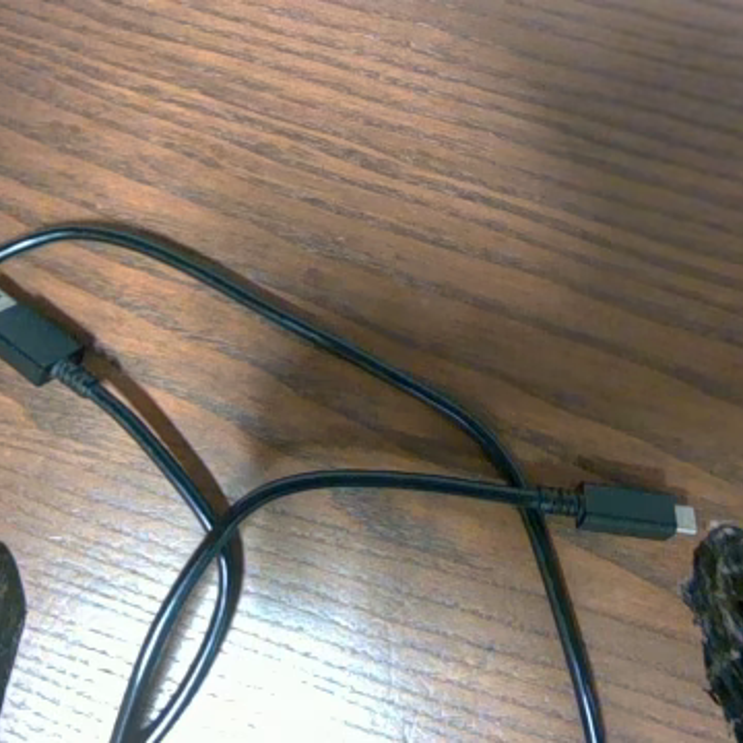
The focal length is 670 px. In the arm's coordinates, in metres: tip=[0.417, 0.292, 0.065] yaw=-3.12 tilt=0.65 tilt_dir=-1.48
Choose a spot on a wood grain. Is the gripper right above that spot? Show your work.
Wood grain: pixel (632, 207)
Spot straight below the gripper: (357, 574)
Gap right in the picture ≈ 0.071 m
Gap up in the picture ≈ 0.090 m
Picture right, in the arm's axes = (cos(yaw), sin(yaw)) = (cos(-3.12), sin(-3.12)) = (-1.000, -0.022)
Picture up, in the arm's axes = (-sin(yaw), cos(yaw)) = (0.022, -1.000)
Move = gap right × picture right + gap up × picture up = 0.071 × (-1.000, -0.022) + 0.090 × (0.022, -1.000) = (-0.069, -0.092) m
Target = tip + move = (0.417, 0.292) + (-0.069, -0.092) = (0.348, 0.200) m
Distance to move = √((-0.069)² + (-0.092)²) = 0.115 m
Lined up (within 0.02 m)? 0.115 ≥ 0.02, so no
